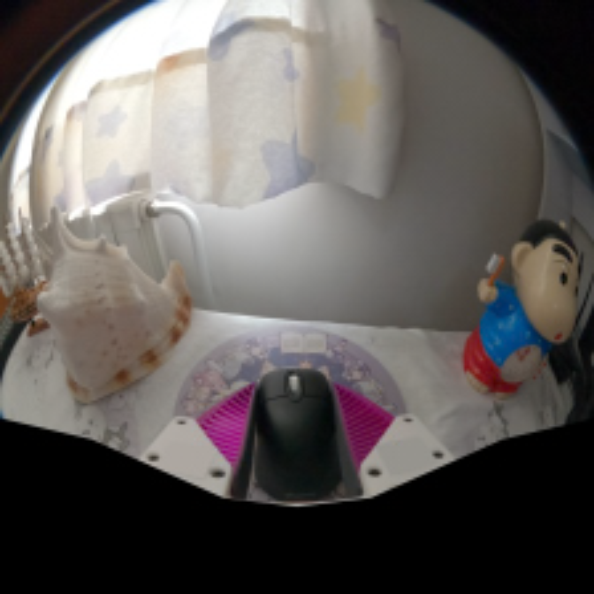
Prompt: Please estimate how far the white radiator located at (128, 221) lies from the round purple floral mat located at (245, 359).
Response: About 417 mm.

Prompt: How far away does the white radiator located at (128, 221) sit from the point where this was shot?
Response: About 386 mm.

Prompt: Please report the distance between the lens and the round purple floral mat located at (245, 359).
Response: About 238 mm.

